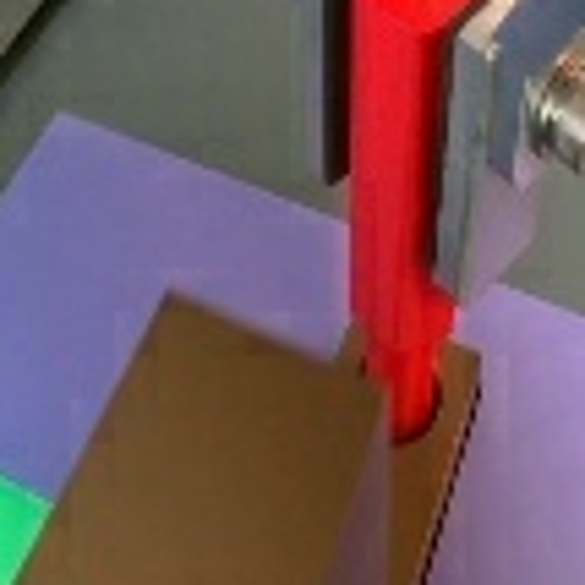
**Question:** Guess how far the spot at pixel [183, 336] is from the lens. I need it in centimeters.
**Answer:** Roughly 10.3 centimeters from the viewpoint.

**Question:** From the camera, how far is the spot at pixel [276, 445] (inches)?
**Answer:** Looks like 3.7 inches.

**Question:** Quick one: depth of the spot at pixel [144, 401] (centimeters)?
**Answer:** I'd estimate 9.9 centimeters.

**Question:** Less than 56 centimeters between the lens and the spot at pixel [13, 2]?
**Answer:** Yes

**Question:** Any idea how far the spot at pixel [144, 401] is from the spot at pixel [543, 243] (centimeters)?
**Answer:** My estimate is 21.2 centimeters.

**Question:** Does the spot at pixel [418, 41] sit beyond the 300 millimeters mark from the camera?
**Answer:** No

